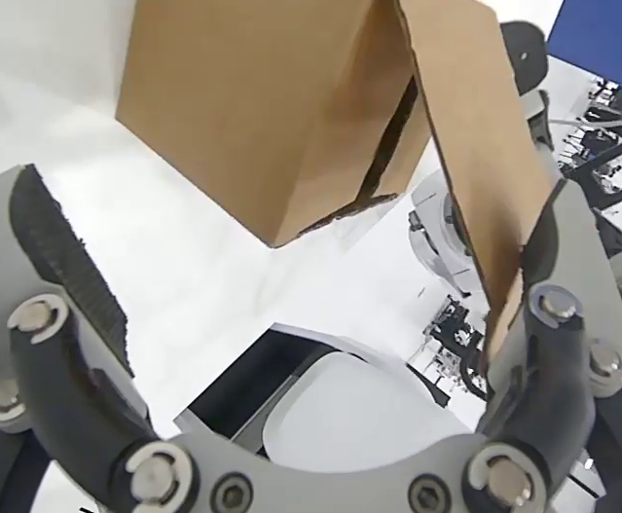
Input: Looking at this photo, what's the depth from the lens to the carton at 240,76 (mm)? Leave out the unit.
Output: 123
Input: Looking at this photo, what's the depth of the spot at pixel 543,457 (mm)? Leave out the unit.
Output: 67
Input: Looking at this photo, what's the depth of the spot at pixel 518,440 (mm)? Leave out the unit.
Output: 68
